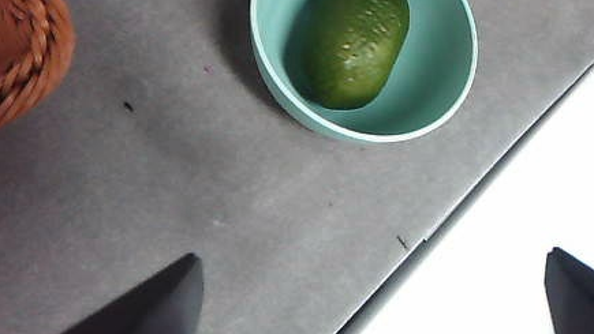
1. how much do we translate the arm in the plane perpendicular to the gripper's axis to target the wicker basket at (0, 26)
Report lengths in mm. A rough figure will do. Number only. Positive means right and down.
-152, -18
